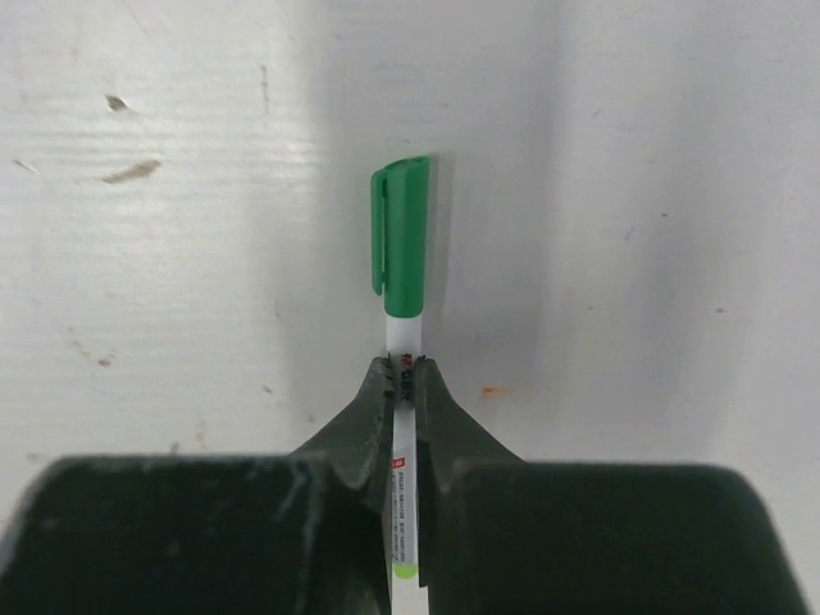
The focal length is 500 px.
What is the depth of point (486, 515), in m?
0.033
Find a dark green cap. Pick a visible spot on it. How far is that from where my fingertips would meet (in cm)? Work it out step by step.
Where the fingertips would meet: at (407, 370), depth: about 14.9 cm
Dark green cap: at (400, 186), depth: about 11.9 cm
Forward = object depth - fingertip depth = 11.9 - 14.9 = -3.0 cm
Right of the fingertips: about -0.1 cm
Down from the fingertips: about -4.7 cm
Total distance = sqrt(forward^2 + right^2 + down^2) = sqrt((-3.0)^2 + (-0.1)^2 + (-4.7)^2) = 5.6 cm
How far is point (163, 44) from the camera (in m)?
0.117
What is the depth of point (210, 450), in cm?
15.9
